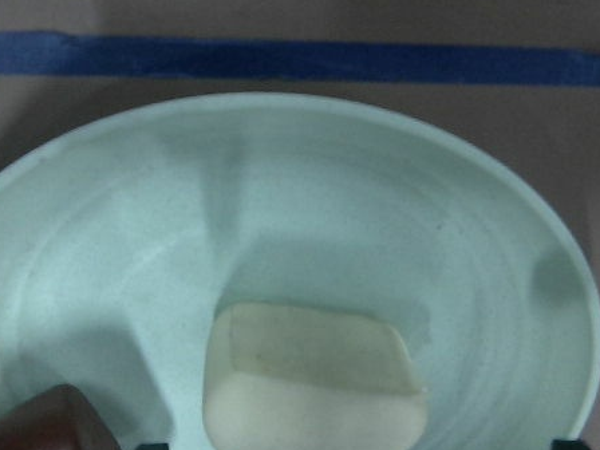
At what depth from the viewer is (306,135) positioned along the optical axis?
0.505 feet

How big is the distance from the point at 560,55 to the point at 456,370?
4.18 inches

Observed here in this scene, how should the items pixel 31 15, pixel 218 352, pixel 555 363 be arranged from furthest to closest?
1. pixel 555 363
2. pixel 218 352
3. pixel 31 15

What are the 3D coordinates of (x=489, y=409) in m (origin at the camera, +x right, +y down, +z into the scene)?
(0.065, 0.063, 0.211)

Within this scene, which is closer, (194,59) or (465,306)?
(194,59)

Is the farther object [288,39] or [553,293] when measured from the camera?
[553,293]

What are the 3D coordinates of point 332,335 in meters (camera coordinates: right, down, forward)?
(0.009, 0.031, 0.175)

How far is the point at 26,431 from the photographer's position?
17.1 centimetres

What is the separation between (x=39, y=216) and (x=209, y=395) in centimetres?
6.4

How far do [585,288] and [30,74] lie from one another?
152mm

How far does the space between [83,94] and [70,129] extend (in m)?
0.011

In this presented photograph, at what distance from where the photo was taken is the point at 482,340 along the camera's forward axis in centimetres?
20.0

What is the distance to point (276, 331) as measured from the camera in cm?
17.2

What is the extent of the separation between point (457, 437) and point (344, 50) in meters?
0.143

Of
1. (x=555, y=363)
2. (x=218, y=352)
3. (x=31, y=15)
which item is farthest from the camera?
(x=555, y=363)

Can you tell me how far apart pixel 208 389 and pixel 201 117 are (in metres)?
0.074

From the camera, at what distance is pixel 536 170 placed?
17.4cm

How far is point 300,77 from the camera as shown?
0.515ft

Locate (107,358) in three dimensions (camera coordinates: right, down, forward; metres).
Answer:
(-0.061, 0.043, 0.198)

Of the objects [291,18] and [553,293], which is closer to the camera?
[291,18]

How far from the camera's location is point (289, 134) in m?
0.154

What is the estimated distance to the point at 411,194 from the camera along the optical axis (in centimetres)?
17.0

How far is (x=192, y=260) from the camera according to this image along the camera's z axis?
181 mm
